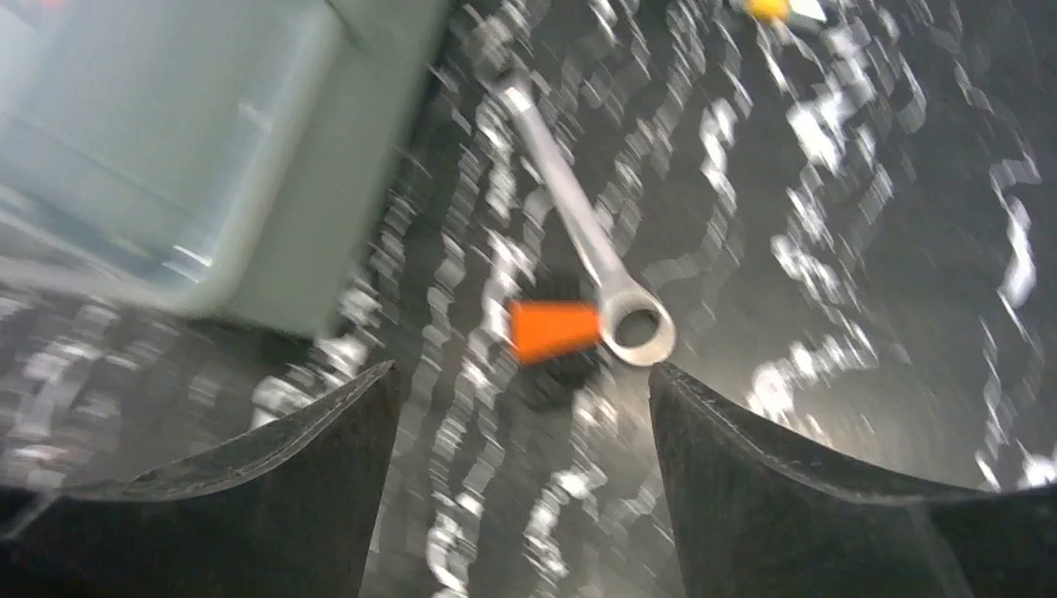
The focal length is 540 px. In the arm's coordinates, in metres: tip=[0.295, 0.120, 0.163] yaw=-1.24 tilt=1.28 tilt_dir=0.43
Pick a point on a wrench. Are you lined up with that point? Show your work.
Wrench: at (626, 299)
Spot straight below the gripper: (607, 442)
Error right in the image ≈ 0.017 m
Error up in the image ≈ 0.071 m
Image right, in the arm's axes = (cos(yaw), sin(yaw)) = (cos(-1.24), sin(-1.24)) = (0.325, -0.946)
Image up, in the arm's axes = (-sin(yaw), cos(yaw)) = (0.946, 0.325)
Move = error right × image right + error up × image up = 0.017 × (0.325, -0.946) + 0.071 × (0.946, 0.325) = (0.073, 0.007) m
New position = tip + move = (0.295, 0.120) + (0.073, 0.007) = (0.368, 0.127) m
Distance to move = √(0.073² + 0.007²) = 0.073 m
Lined up (within 0.02 m)? 0.073 ≥ 0.02, so no
